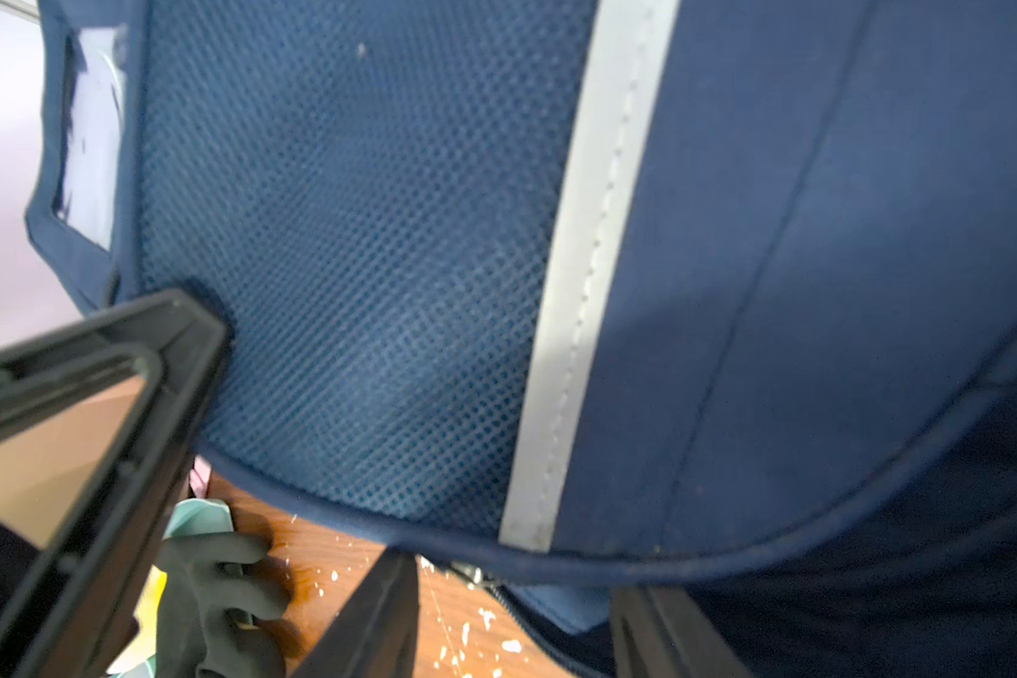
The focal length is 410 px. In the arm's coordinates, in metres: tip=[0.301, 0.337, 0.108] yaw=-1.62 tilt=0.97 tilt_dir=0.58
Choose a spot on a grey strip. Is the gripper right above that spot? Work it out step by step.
Grey strip: at (593, 240)
Spot straight below the gripper: (485, 548)
Gap right in the picture ≈ 0.045 m
Gap up in the picture ≈ 0.048 m
Picture right, in the arm's axes = (cos(yaw), sin(yaw)) = (cos(-1.62), sin(-1.62)) = (-0.049, -0.999)
Picture up, in the arm's axes = (-sin(yaw), cos(yaw)) = (0.999, -0.049)
Move = gap right · picture right + gap up · picture up = 0.045 · (-0.049, -0.999) + 0.048 · (0.999, -0.049) = (0.046, -0.047) m
New position = tip + move = (0.301, 0.337) + (0.046, -0.047) = (0.347, 0.290) m
Distance to move = √(0.046² + (-0.047)²) = 0.066 m
Lined up (within 0.02 m)? 0.066 ≥ 0.02, so no
